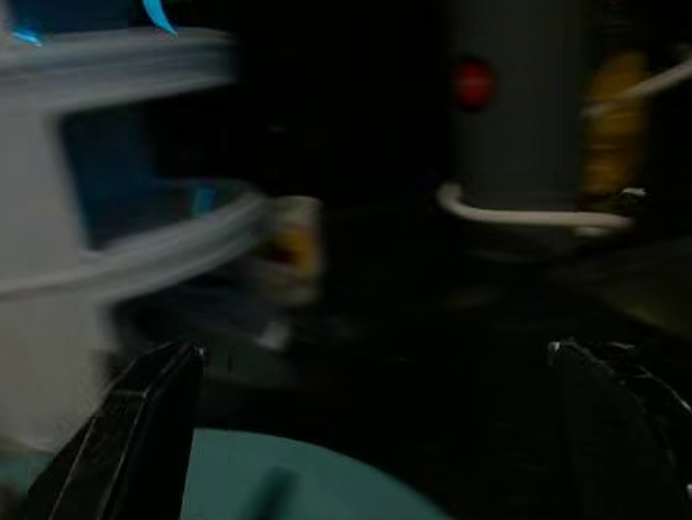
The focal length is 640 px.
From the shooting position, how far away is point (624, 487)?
82 millimetres

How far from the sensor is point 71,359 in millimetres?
330

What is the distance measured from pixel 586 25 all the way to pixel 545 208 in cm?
14.9

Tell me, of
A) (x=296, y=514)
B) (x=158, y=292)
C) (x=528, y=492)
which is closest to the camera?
(x=296, y=514)

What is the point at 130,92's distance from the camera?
0.334 meters

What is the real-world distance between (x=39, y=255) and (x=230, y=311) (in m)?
0.179

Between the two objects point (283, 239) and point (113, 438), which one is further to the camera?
point (283, 239)

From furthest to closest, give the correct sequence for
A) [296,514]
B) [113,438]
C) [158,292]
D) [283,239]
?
[283,239] → [158,292] → [296,514] → [113,438]

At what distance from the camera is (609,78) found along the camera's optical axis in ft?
2.031

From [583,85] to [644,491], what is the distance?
1.702 feet

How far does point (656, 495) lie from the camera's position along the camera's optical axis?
2.92 inches

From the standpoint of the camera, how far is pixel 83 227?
0.325 m

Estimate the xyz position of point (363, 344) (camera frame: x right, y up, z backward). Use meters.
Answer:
(0.011, -0.058, -0.438)

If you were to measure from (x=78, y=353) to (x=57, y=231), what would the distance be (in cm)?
6.5

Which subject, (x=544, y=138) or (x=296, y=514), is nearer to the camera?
(x=296, y=514)

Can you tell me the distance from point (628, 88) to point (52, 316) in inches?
21.47

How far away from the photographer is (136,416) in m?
0.079

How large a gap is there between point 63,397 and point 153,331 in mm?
60

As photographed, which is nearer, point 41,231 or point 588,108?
point 41,231

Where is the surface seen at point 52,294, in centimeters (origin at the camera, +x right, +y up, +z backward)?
(-15.1, -1.8, -32.2)

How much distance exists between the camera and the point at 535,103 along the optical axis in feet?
1.711

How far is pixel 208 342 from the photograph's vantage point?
35.5cm

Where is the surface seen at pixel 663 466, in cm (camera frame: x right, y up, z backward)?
(3.7, -2.4, -7.4)
